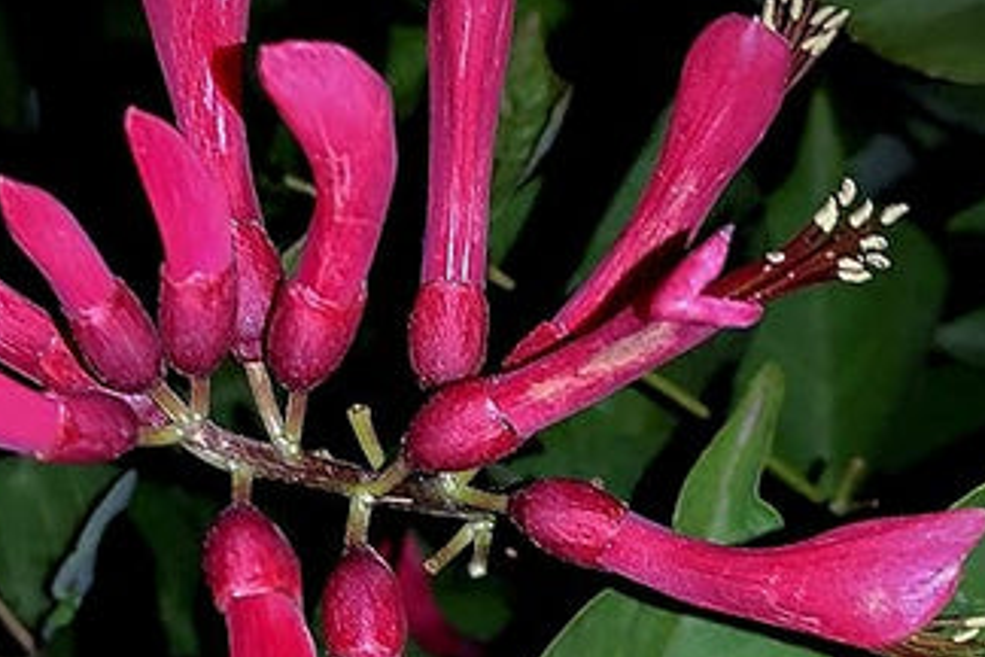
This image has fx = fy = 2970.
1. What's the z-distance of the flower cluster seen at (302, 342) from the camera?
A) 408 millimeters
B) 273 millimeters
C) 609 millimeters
B
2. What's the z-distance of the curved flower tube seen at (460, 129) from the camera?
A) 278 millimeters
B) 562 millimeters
A
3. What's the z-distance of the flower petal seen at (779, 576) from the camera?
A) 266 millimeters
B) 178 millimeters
A
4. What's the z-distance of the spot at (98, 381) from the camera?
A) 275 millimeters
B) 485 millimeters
A
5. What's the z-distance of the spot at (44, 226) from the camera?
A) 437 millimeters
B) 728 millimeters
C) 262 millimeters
C
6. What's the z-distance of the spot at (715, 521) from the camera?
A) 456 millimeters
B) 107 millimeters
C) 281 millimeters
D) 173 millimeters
C
